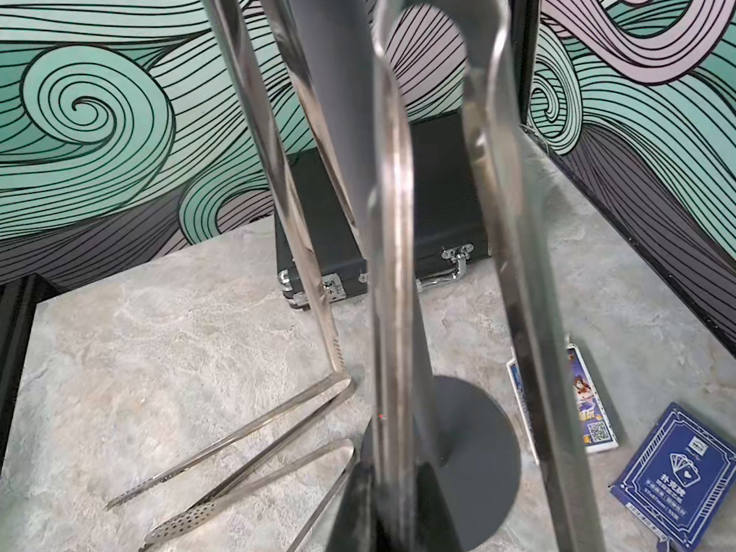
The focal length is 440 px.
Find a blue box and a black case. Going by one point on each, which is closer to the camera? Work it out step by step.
Blue box: at (673, 484), depth ≈ 35.3 cm
Black case: at (452, 244), depth ≈ 49.3 cm
Depths: 35.3 < 49.3
Closer to the camera: blue box
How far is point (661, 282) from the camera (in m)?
0.480
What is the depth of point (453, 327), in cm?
48.3
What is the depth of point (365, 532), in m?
0.074
